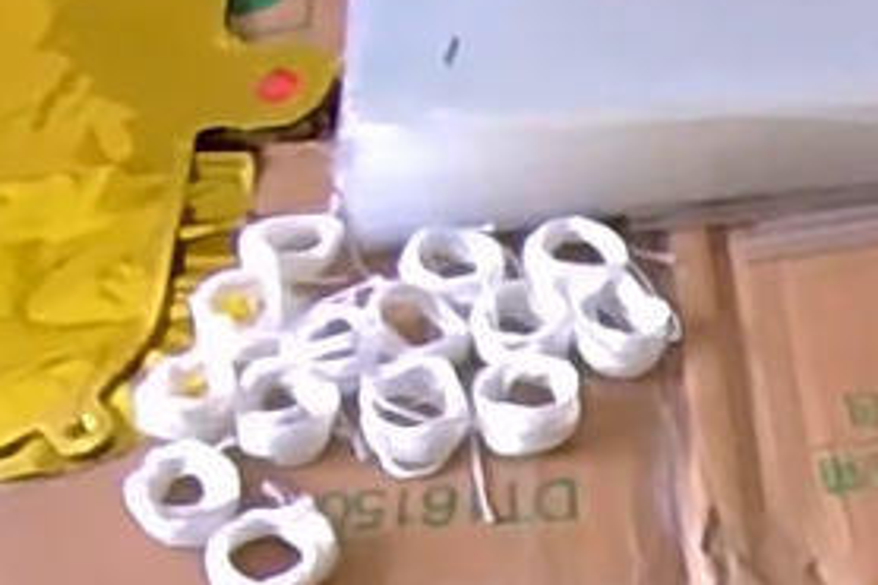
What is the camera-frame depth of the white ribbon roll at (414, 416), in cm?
44.9
